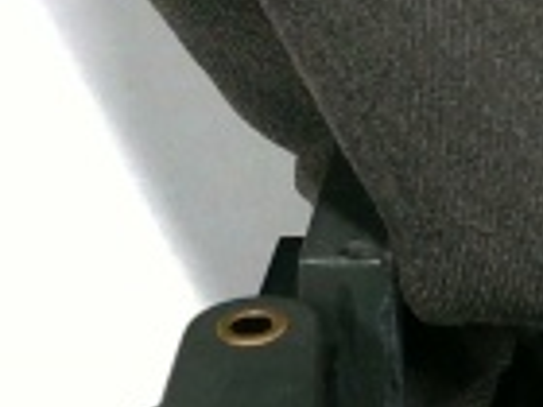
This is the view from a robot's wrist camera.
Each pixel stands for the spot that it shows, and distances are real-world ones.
Prompt: Between pixel x=288, y=319 and pixel x=479, y=238, what's the distance?
Response: approximately 0.7 inches

Prompt: Give the depth of pixel x=153, y=114 relative to the camera.
Response: approximately 5.8 inches

Prompt: Work out which of pixel x=118, y=300 and pixel x=366, y=296 is closer to the camera.
Response: pixel x=366, y=296

Prompt: Depth of pixel x=21, y=83 from the viewer?
Response: approximately 6.0 inches

Prompt: Tell me how far into the scene pixel x=288, y=319 sits, measured from the camera.
Response: approximately 2.9 inches

Prompt: What's the distance between pixel x=21, y=83 and pixel x=366, y=296?
Response: approximately 3.7 inches

Prompt: how far is pixel x=382, y=75 from pixel x=118, y=300 in real life
Response: approximately 2.8 inches

Prompt: Estimate the distance between the camera and pixel x=382, y=75.
Response: approximately 3.0 inches

